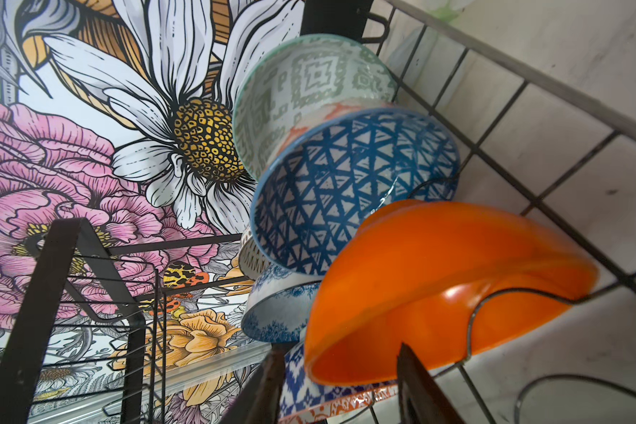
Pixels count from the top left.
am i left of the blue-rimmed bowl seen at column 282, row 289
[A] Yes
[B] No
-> [B]
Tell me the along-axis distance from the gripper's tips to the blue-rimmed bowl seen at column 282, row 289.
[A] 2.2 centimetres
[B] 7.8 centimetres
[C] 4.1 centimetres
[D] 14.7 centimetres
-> [B]
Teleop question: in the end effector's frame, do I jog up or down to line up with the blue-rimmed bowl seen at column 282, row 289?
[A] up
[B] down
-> [B]
